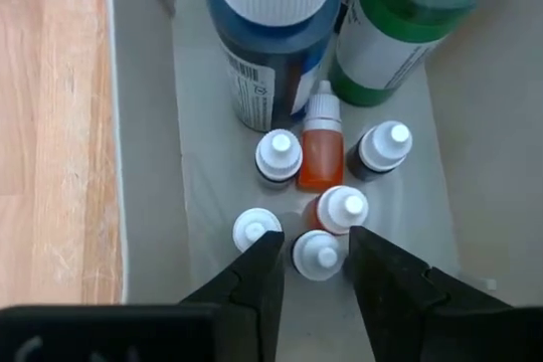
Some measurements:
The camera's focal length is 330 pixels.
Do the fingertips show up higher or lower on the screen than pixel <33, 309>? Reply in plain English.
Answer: The fingertips are higher in the image.
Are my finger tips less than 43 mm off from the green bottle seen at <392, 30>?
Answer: no
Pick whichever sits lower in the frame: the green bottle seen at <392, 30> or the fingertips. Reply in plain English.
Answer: The fingertips are lower in the frame.
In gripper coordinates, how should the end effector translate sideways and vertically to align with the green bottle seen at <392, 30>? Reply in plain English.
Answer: To line the gripper up with the green bottle seen at <392, 30> in its own frame, it should move 0.021 m to the right and 0.064 m up.
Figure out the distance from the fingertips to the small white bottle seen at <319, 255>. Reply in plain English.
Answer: Measured from the fingertips, the small white bottle seen at <319, 255> is 0.009 m away.
